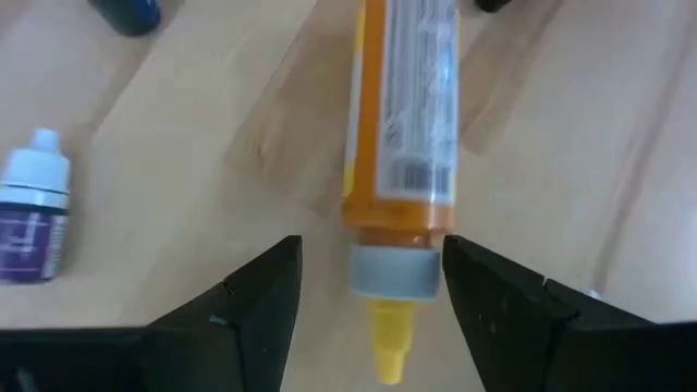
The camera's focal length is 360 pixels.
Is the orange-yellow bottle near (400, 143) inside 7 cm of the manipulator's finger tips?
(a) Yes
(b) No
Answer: a
